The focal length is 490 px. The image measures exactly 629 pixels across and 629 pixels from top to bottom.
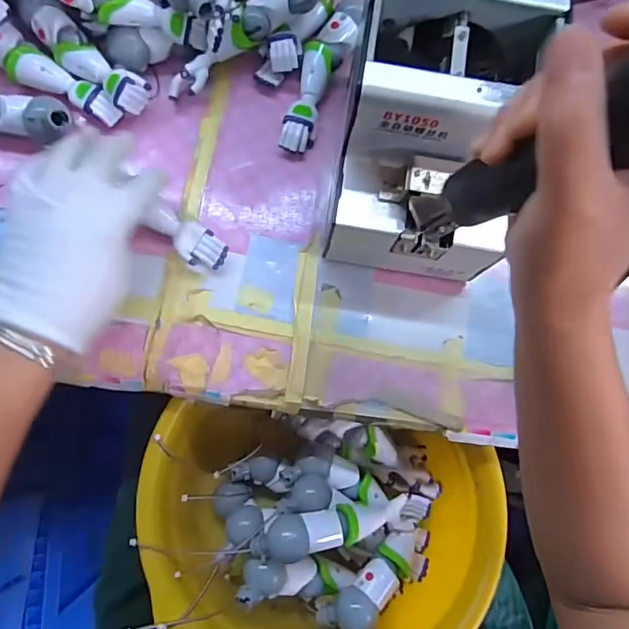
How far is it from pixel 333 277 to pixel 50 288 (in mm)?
212

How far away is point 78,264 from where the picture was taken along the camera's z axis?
31.0 cm

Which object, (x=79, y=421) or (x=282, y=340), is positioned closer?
(x=282, y=340)

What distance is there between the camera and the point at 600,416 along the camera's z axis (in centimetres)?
25.0

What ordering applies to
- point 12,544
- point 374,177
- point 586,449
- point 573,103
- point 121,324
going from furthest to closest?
point 12,544, point 121,324, point 374,177, point 586,449, point 573,103

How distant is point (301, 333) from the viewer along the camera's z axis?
0.40m

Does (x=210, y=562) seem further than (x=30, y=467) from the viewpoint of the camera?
No

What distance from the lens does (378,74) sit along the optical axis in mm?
289

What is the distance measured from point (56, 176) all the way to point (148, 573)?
0.29 metres

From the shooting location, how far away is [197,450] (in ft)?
1.58

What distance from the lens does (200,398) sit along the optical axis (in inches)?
15.45

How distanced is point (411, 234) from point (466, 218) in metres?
0.07

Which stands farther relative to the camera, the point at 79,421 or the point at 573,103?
the point at 79,421

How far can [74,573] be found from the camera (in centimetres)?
75.9

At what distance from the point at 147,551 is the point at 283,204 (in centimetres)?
29.8

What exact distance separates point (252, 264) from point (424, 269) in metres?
0.14

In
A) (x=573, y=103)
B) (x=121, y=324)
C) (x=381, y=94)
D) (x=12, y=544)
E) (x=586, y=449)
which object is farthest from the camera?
(x=12, y=544)

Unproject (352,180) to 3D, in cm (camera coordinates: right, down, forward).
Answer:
(2.6, -9.4, 34.6)

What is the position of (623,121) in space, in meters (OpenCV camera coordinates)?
(0.103, -0.064, 0.165)

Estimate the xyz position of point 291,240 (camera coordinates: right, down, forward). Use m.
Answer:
(-0.019, -0.063, 0.415)

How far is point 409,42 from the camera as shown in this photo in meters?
0.36

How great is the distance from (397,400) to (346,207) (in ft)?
0.52

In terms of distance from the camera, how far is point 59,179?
1.032ft
